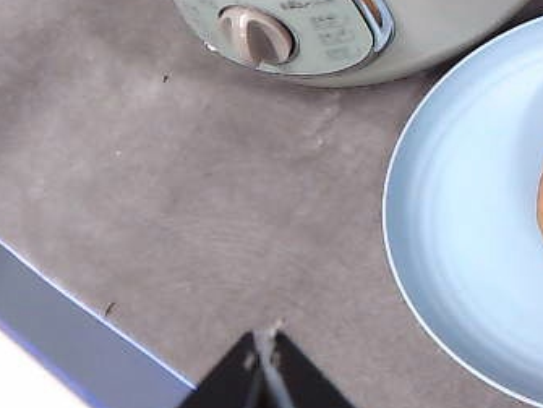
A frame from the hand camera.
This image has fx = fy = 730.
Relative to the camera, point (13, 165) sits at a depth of 52.2 centimetres.
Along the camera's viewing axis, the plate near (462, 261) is 36.1 centimetres out.
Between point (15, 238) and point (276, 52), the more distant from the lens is point (15, 238).
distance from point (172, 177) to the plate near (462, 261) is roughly 19.1 centimetres
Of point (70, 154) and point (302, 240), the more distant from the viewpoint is point (70, 154).
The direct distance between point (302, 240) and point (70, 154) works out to 19.2 centimetres.
